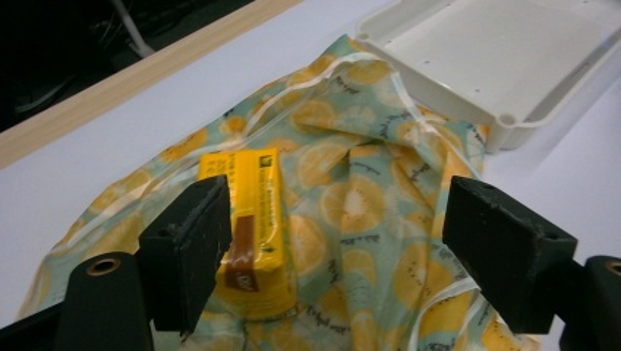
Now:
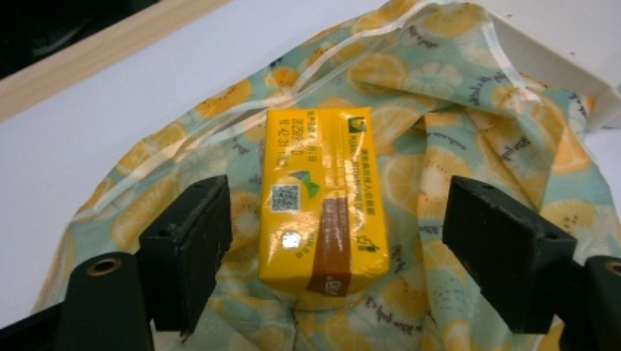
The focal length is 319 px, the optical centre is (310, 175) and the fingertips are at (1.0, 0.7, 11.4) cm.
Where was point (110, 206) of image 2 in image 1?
[82, 241]
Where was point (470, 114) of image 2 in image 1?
[387, 146]
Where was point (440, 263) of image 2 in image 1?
[352, 267]
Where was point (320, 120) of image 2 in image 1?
[238, 160]
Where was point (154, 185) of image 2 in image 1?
[120, 221]
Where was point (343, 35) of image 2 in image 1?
[279, 89]
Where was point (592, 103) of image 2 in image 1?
[486, 130]
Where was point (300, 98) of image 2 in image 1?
[250, 141]
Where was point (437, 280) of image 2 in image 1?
[349, 280]
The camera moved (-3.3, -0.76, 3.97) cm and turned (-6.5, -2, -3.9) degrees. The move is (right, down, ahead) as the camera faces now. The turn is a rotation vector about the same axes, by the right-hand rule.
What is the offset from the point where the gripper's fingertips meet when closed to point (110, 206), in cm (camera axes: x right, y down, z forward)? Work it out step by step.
In image 1: (82, 241)
Lens distortion: small
With the camera's turn undone = (82, 241) rotated by (6.5, 2, 3.9) degrees = (99, 188)
Parallax in y = 188 - 206 = -18 px
Pixels from centre = 188 - 175 = 13 px
Depth = (focal length * move down - pixels from centre * move ahead) / parallax = (319 * (-0.76) - 13 * 3.97) / (-18) = (-242.44 - 51.61) / (-18) = -294.05 / (-18) = 16.3 cm
Right of the camera = (x - centre x) * depth / focal length = (110 - 310) * 16.3 / 319 = -10.2 cm
Down from the camera = (y - centre y) * depth / focal length = (206 - 175) * 16.3 / 319 = 1.6 cm
Offset = (right, down, depth) - fingertips = (-10.2, 1.6, 16.3) - (1.0, 0.7, 11.4) = (-11.2, 0.9, 4.9) cm
Would the fingertips close on that exact spot? no
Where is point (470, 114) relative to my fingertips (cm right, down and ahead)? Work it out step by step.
In image 1: (387, 146)
Lens distortion: small
With the camera's turn undone = (387, 146) rotated by (6.5, 2, 3.9) degrees = (403, 114)
Parallax in x = 403 - 470 = -67 px
Pixels from centre = 403 - 310 = 93 px
Depth = (focal length * move right - pixels from centre * move ahead) / parallax = (319 * (-3.3) - 93 * 3.97) / (-67) = (-1052.7 - 369.21) / (-67) = -1421.91 / (-67) = 21.2 cm
Right of the camera = (x - centre x) * depth / focal length = (470 - 310) * 21.2 / 319 = 10.6 cm
Down from the camera = (y - centre y) * depth / focal length = (114 - 175) * 21.2 / 319 = -4.1 cm
Offset = (right, down, depth) - fingertips = (10.6, -4.1, 21.2) - (1.0, 0.7, 11.4) = (9.6, -4.8, 9.8) cm
Would the fingertips close on that exact spot? no
